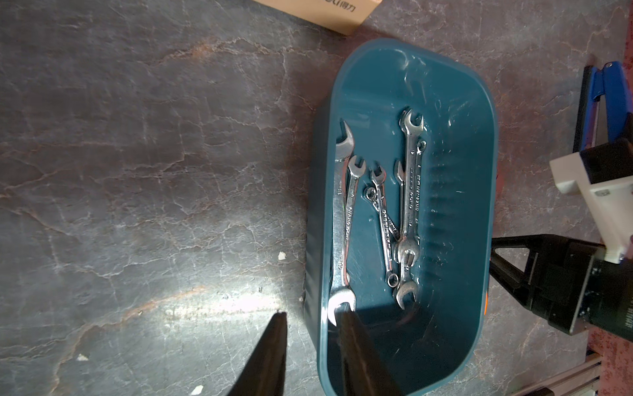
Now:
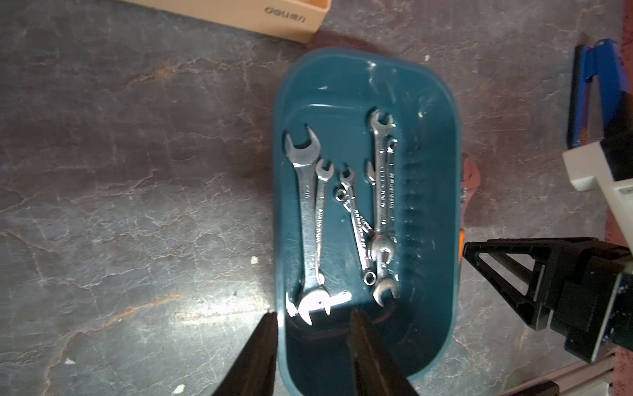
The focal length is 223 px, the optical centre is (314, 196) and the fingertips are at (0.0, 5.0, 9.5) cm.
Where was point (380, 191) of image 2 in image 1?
[409, 192]
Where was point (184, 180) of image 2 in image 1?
[217, 166]
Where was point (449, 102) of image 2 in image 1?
[489, 105]
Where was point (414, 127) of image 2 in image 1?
[442, 130]
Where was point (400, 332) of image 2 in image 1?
[418, 336]
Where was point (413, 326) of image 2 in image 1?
[432, 331]
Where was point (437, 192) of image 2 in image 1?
[465, 196]
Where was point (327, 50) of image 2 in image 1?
[383, 42]
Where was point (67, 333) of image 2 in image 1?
[82, 326]
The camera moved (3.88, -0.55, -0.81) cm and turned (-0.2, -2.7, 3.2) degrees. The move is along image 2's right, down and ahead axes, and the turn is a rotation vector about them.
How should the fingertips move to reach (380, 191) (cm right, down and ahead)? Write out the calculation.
Same point in image 1: (409, 192)
Lens distortion: small
With the camera's turn undone = (409, 192) rotated by (0.2, 2.7, -3.2) degrees = (421, 185)
Parallax in x = 421 − 380 = 41 px
Pixels from centre = 421 − 314 = 107 px
Depth = (focal length × move right − pixels from centre × move ahead) / parallax = (223 × 3.88 − 107 × (-0.81)) / 41 = (865.24 − (-86.67)) / 41 = 951.91 / 41 = 23.2 cm
Right of the camera = (x − centre x) × depth / focal length = (380 − 314) × 23.2 / 223 = 6.9 cm
Down from the camera = (y − centre y) × depth / focal length = (191 − 196) × 23.2 / 223 = -0.5 cm
Offset = (right, down, depth) − fingertips = (6.9, -0.5, 23.2) − (0.0, 5.0, 9.5) = (6.9, -5.5, 13.7) cm
Is that point where the fingertips would close? no
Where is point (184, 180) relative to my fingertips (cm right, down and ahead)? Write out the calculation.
Same point in image 1: (217, 166)
Lens distortion: small
With the camera's turn undone = (217, 166) rotated by (0.2, 2.7, -3.2) degrees = (228, 171)
Parallax in x = 228 − 184 = 44 px
Pixels from centre = 228 − 314 = -86 px
Depth = (focal length × move right − pixels from centre × move ahead) / parallax = (223 × 3.88 − (-86) × (-0.81)) / 44 = (865.24 − 69.66) / 44 = 795.58 / 44 = 18.1 cm
Right of the camera = (x − centre x) × depth / focal length = (184 − 314) × 18.1 / 223 = -10.6 cm
Down from the camera = (y − centre y) × depth / focal length = (180 − 196) × 18.1 / 223 = -1.3 cm
Offset = (right, down, depth) − fingertips = (-10.6, -1.3, 18.1) − (0.0, 5.0, 9.5) = (-10.6, -6.3, 8.6) cm
Is that point where the fingertips would close? no
